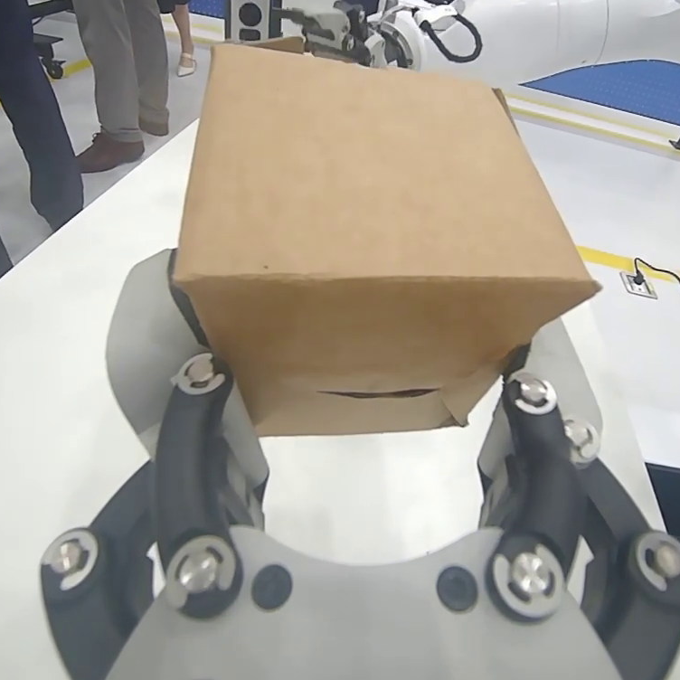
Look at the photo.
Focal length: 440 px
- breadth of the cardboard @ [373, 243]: 8.0 cm
